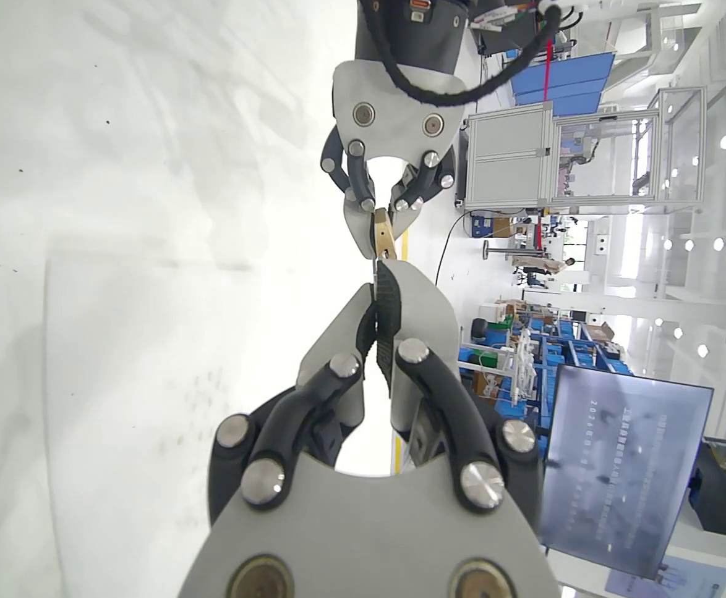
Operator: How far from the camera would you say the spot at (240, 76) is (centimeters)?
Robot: The camera is 24.9 centimeters from the spot at (240, 76).
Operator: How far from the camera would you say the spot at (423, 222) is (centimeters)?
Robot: The camera is 248.5 centimeters from the spot at (423, 222).
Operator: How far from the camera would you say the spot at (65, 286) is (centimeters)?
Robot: The camera is 17.3 centimeters from the spot at (65, 286).
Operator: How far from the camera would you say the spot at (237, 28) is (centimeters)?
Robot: The camera is 23.9 centimeters from the spot at (237, 28).
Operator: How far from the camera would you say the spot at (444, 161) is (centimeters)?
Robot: The camera is 17.7 centimeters from the spot at (444, 161).
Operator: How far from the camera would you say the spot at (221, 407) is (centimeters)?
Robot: The camera is 27.4 centimeters from the spot at (221, 407).
